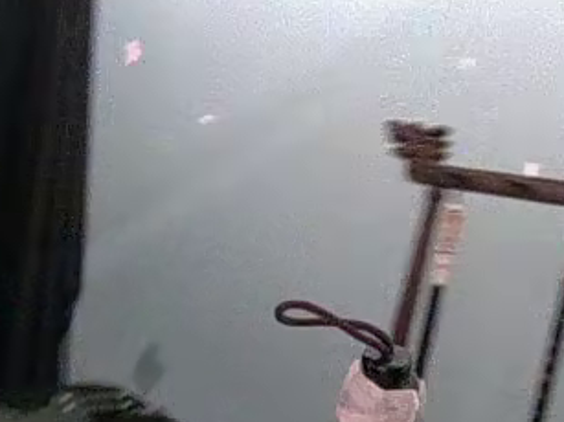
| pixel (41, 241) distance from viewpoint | 41.9 inches. |
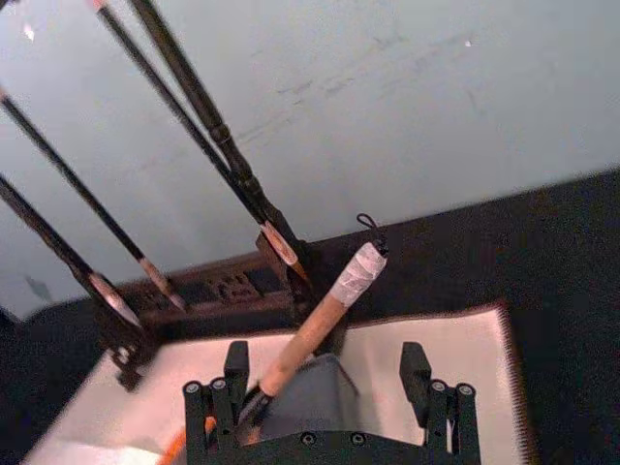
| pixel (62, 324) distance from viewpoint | 27.5 inches. |
